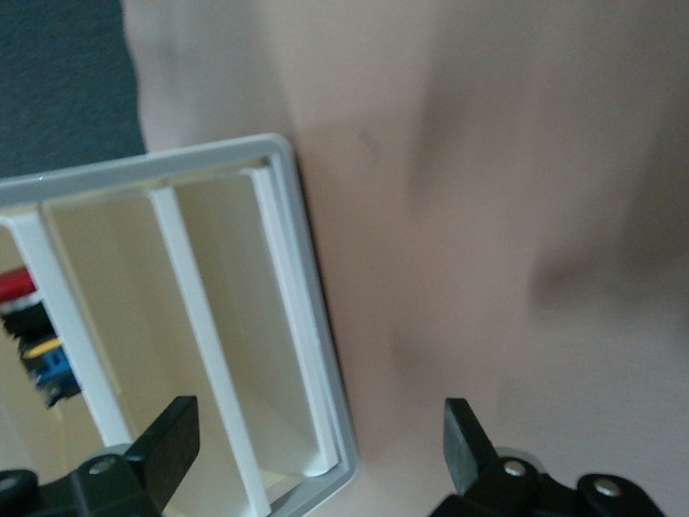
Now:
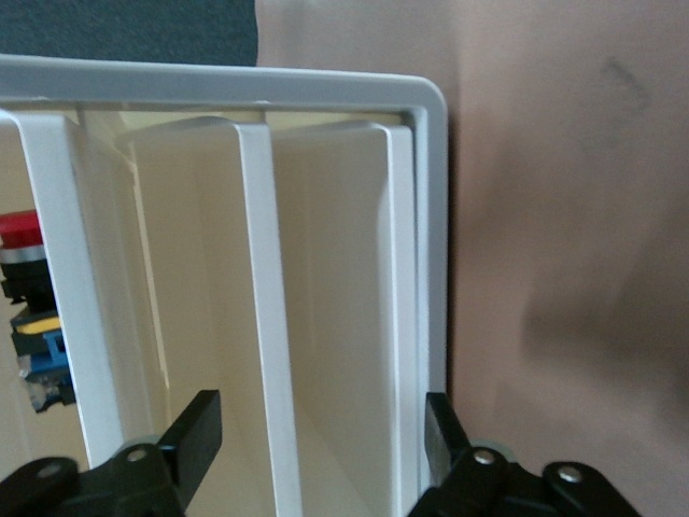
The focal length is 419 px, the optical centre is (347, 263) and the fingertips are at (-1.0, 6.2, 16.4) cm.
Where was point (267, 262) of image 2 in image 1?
[189, 276]
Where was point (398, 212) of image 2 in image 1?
[274, 226]
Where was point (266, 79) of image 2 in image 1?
[162, 160]
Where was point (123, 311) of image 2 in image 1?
[97, 334]
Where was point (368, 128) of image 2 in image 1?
[239, 174]
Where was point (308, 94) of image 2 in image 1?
[193, 163]
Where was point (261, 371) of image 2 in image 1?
[203, 363]
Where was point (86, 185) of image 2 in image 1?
[58, 252]
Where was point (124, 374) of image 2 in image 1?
[111, 378]
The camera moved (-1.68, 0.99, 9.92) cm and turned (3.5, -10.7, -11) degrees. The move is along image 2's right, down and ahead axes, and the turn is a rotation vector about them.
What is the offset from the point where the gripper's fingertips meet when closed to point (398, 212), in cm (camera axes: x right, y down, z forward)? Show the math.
In image 1: (274, 226)
Lens distortion: small
Without the rotation = (274, 226) rotated by (-3.5, 10.7, 11) degrees = (358, 246)
Parallax in x = 358 - 398 = -40 px
Pixels from centre = 358 - 347 = 11 px
Depth = (focal length * move right - pixels from centre * move ahead) / parallax = (419 * (-1.68) - 11 * 9.92) / (-40) = (-703.92 - 109.12) / (-40) = -813.04 / (-40) = 20.3 cm
Right of the camera = (x - centre x) * depth / focal length = (398 - 347) * 20.3 / 419 = 2.5 cm
Down from the camera = (y - centre y) * depth / focal length = (212 - 263) * 20.3 / 419 = -2.5 cm
From the fingertips = (right, down, depth) - fingertips = (2.5, -2.5, 20.3) - (-1.0, 6.2, 16.4) = (3.5, -8.7, 3.9) cm
Between the fingers? no
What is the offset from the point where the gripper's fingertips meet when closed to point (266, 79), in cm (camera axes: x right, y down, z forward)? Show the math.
In image 1: (162, 160)
Lens distortion: small
Without the rotation = (162, 160) rotated by (-3.5, 10.7, 11) degrees = (269, 168)
Parallax in y = 168 - 79 = 89 px
Pixels from centre = 168 - 263 = -95 px
Depth = (focal length * move down - pixels from centre * move ahead) / parallax = (419 * 0.99 - (-95) * 9.92) / 89 = (414.81 - (-942.4)) / 89 = 1357.21 / 89 = 15.2 cm
Right of the camera = (x - centre x) * depth / focal length = (266 - 347) * 15.2 / 419 = -2.9 cm
Down from the camera = (y - centre y) * depth / focal length = (79 - 263) * 15.2 / 419 = -6.7 cm
From the fingertips = (right, down, depth) - fingertips = (-2.9, -6.7, 15.2) - (-1.0, 6.2, 16.4) = (-1.9, -12.9, -1.2) cm
Between the fingers? no
